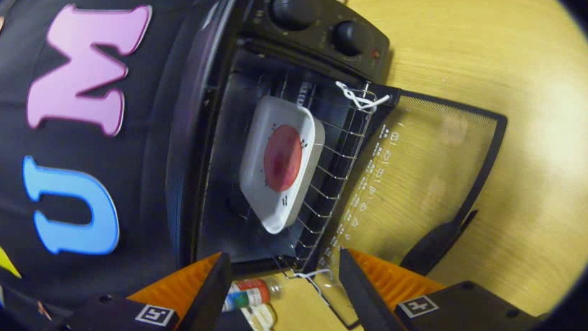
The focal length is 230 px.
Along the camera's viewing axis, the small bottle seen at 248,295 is 33.7 centimeters out.
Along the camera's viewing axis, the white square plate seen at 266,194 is 28.0 centimeters out.
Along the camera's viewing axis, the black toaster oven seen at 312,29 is 15.4 centimeters out.
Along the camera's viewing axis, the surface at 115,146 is 46.0 centimeters out.
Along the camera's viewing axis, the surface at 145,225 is 55.5 centimeters out.
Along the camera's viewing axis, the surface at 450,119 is 18.1 centimeters out.
